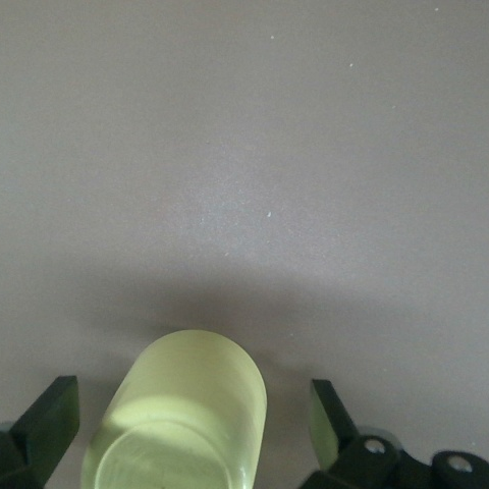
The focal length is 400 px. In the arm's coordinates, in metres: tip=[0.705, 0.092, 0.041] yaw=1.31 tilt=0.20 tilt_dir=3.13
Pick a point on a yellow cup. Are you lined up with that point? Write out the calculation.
Yellow cup: at (180, 423)
Spot straight below the gripper: (197, 389)
Offset right in the picture ≈ -0.001 m
Offset up in the picture ≈ 0.001 m
Picture right, in the arm's axes = (cos(yaw), sin(yaw)) = (cos(1.31), sin(1.31)) = (0.258, 0.966)
Picture up, in the arm's axes = (-sin(yaw), cos(yaw)) = (-0.966, 0.258)
Move = offset right × picture right + offset up × picture up = -0.001 × (0.258, 0.966) + 0.001 × (-0.966, 0.258) = (-0.001, -0.001) m
New position = tip + move = (0.705, 0.092) + (-0.001, -0.001) = (0.704, 0.091) m
Distance to move = √((-0.001)² + (-0.001)²) = 0.001 m
Lined up (within 0.02 m)? 0.001 < 0.02, so yes
